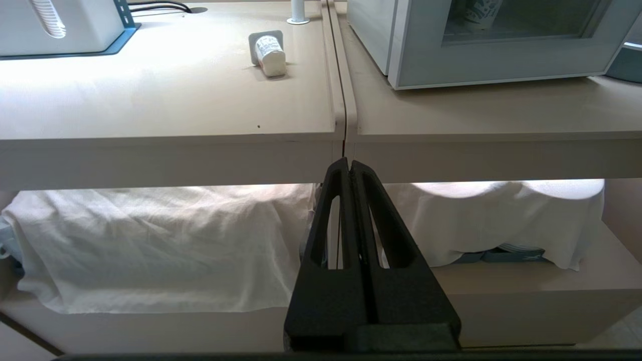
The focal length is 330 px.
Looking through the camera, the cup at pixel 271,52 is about 0.547m away.
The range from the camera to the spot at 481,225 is 0.771m.
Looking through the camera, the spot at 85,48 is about 0.648m away.
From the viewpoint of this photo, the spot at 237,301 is 0.801m away.
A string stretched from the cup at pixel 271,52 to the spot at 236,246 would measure 0.440m.
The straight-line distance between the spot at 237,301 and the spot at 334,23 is 0.696m.
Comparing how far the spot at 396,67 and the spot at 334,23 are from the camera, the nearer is the spot at 396,67.
